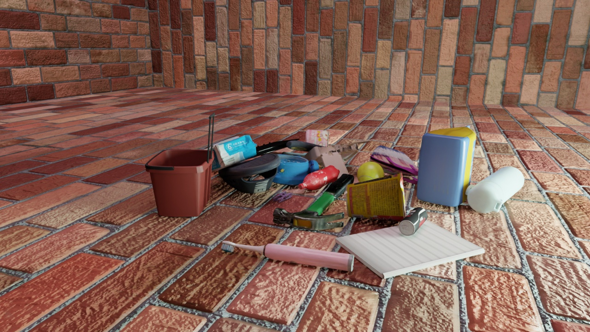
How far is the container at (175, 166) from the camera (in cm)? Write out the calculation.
Edge pixels: (213, 113), (159, 215)
True size parallel to the image plane ≈ 23.8 cm
Size in pixels = √((213 − 159)² + (215 − 113)²) = 115 px
Focal length ≈ 420 px
Distance from the camera = focal length × true size ÷ size in pixels = 420 × 23.8 ÷ 115 = 86.9 cm
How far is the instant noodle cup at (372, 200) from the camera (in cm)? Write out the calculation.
Edge pixels: (346, 197), (404, 197)
True size parallel to the image plane ≈ 11.7 cm
Size in pixels = 404 − 346 = 58 px
Distance from the camera = focal length × true size ÷ size in pixels = 420 × 11.7 ÷ 58 = 84.7 cm
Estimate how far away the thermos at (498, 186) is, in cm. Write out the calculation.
Edge pixels: (469, 205), (523, 175)
True size parallel to the image plane ≈ 13.8 cm
Size in pixels = √((523 − 469)² + (205 − 175)²) = 62 px
Distance from the camera = focal length × true size ÷ size in pixels = 420 × 13.8 ÷ 62 = 93.5 cm
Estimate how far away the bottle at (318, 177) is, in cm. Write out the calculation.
Edge pixels: (298, 187), (339, 171)
True size parallel to the image plane ≈ 10.8 cm
Size in pixels = √((339 − 298)² + (187 − 171)²) = 44 px
Distance from the camera = focal length × true size ÷ size in pixels = 420 × 10.8 ÷ 44 = 103.1 cm
